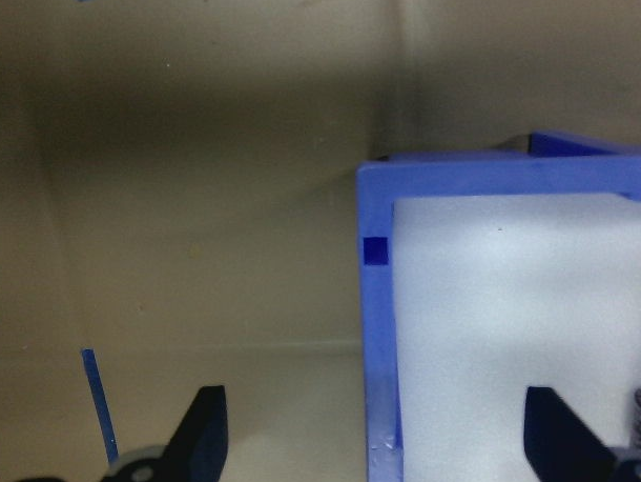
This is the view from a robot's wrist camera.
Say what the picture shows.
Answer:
A blue-rimmed object with a pale white inner surface sits against a tan, cardboard-like background, with dark gripper fingers at the bottom edge.
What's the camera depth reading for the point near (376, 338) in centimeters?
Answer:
17.8 cm
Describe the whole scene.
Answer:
The view shows a tan surface that looks like the inside of a cardboard box, with a blue-framed object with a whitish interior on the right. A thin blue strip lies at the lower left. Two dark gripper fingers reach in from the bottom of the picture.
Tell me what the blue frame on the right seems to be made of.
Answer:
It seems to be made of plastic.
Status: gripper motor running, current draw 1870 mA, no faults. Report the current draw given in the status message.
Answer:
1870 mA
